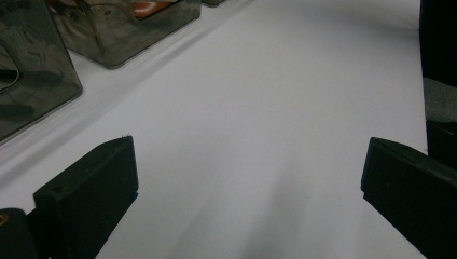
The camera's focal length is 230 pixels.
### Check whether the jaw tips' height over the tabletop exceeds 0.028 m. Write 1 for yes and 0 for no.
1.

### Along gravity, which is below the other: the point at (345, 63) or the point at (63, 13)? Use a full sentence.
The one that's lower is the point at (345, 63).

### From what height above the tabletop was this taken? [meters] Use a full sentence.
The camera is 0.138 m above the tabletop.

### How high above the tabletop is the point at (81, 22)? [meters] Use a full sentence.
Measured up from the tabletop, the point at (81, 22) is at 0.038 m.

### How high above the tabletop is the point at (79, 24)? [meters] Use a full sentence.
The point at (79, 24) is 0.035 m above the tabletop.

